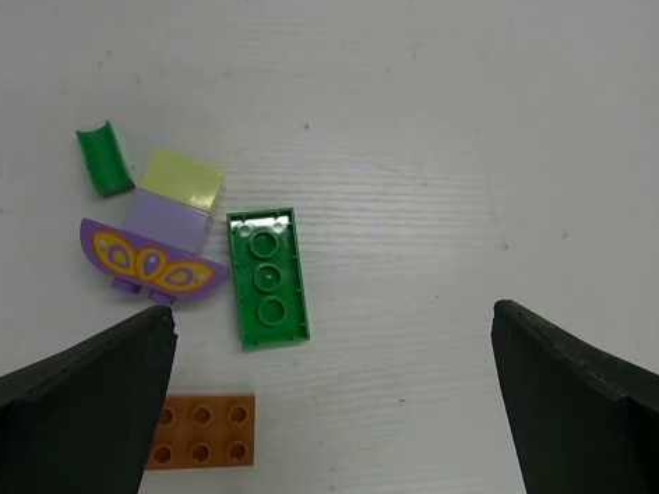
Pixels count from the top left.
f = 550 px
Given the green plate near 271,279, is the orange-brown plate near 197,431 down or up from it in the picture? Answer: down
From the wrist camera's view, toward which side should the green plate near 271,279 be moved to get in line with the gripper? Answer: right
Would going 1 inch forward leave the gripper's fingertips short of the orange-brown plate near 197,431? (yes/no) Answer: No.
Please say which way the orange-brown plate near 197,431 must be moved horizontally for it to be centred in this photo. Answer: right
